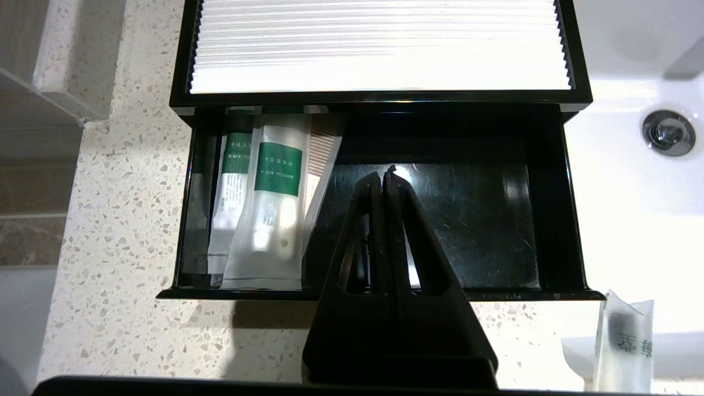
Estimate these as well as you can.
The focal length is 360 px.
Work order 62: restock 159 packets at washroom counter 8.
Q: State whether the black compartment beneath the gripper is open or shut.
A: It is open, with its contents in view.
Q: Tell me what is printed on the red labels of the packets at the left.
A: The labels are green, with small pale writing.
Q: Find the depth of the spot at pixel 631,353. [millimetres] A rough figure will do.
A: 198 mm
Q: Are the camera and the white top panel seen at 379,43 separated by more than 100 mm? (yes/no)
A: yes
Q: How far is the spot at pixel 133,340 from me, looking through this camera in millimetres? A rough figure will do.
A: 217 mm
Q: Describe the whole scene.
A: A black gripper reaches over a black container with a ridged white top, set on a speckled pale counter. Several packets, some with green labels, lie at the left of its open compartment. A white basin with a round metal drain is at the right, with another translucent packet near its edge.
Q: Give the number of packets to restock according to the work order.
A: The work order calls for 159 packets.
